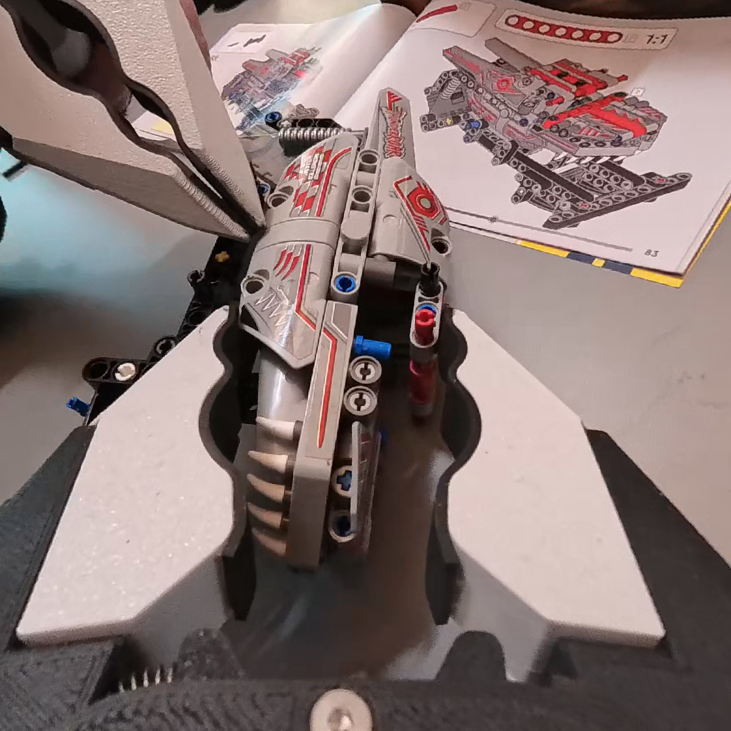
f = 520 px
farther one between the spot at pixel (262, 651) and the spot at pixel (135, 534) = The spot at pixel (262, 651).
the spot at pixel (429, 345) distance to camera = 5.3 in.
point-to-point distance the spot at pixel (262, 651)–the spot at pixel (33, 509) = 4.3 in.
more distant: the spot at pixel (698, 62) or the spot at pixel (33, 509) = The spot at pixel (698, 62).
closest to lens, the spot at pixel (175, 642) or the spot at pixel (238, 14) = The spot at pixel (175, 642).
